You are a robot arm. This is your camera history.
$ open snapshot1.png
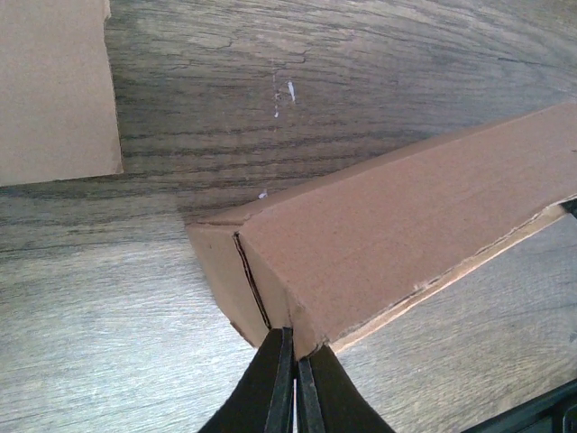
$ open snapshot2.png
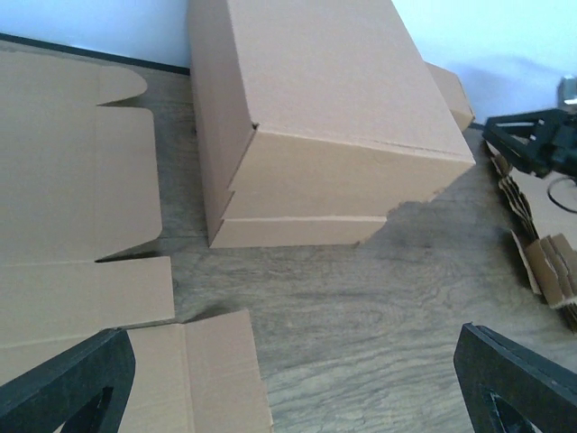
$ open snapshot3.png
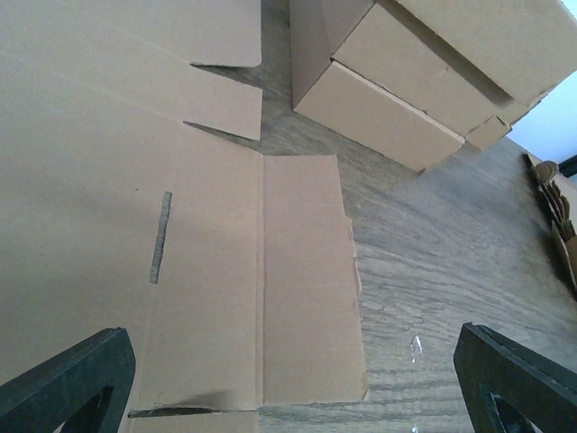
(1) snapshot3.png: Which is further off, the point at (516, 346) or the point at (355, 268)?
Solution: the point at (355, 268)
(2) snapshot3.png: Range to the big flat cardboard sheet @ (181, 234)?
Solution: 8.3 inches
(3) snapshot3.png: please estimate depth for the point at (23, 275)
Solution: 6.2 inches
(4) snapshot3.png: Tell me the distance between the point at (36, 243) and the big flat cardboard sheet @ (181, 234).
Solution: 2.8 inches
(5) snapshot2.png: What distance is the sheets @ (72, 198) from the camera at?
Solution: 12.4 inches
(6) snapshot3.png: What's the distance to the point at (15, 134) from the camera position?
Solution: 7.2 inches
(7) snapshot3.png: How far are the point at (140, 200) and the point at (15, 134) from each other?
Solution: 2.7 inches
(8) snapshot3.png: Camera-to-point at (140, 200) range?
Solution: 8.1 inches
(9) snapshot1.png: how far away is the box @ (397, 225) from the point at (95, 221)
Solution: 5.5 inches
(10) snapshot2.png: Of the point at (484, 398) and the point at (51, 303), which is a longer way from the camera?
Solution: the point at (51, 303)
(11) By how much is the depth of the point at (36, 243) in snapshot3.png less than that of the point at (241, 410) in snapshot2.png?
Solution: 4.1 inches
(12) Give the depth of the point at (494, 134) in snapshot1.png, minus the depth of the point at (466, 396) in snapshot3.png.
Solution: 3.0 inches
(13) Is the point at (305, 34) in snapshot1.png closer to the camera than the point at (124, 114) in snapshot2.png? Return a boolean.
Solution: true
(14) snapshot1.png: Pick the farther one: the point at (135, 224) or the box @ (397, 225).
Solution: the point at (135, 224)
